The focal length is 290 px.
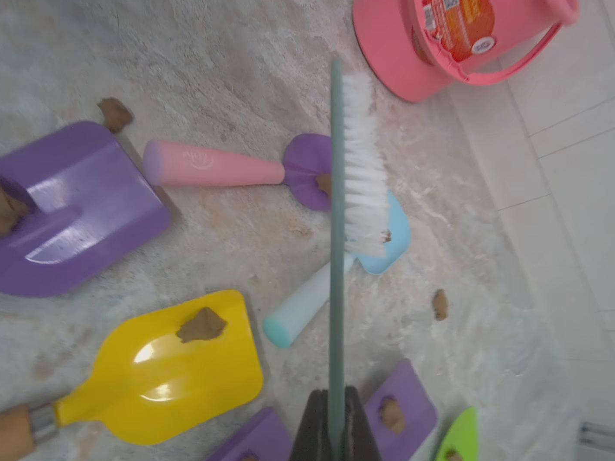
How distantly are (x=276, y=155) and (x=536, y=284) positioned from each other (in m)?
0.56

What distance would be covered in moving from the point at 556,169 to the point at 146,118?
55.9cm

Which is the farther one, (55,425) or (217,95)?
(217,95)

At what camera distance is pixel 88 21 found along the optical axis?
0.713ft

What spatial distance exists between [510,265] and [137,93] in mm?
582

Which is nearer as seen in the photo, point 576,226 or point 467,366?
point 467,366

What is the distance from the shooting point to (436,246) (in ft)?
1.24

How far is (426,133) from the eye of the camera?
1.413 ft

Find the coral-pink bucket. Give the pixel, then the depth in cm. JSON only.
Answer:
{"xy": [387, 41], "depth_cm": 34.7}

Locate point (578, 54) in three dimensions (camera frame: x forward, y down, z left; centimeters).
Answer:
(37.1, -22.4, -37.2)

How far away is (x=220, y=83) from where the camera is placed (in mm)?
260

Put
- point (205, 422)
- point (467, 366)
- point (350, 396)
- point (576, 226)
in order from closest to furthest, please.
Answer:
1. point (350, 396)
2. point (205, 422)
3. point (467, 366)
4. point (576, 226)

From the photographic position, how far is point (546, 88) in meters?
0.41

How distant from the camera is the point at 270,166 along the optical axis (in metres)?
0.24

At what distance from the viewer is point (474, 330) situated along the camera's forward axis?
1.264 feet

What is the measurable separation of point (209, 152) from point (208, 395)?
5.72 inches

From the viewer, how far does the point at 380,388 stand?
0.26 metres

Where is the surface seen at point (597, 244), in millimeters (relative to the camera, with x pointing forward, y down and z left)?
(436, 22, -475)

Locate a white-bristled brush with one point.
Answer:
[362,162]
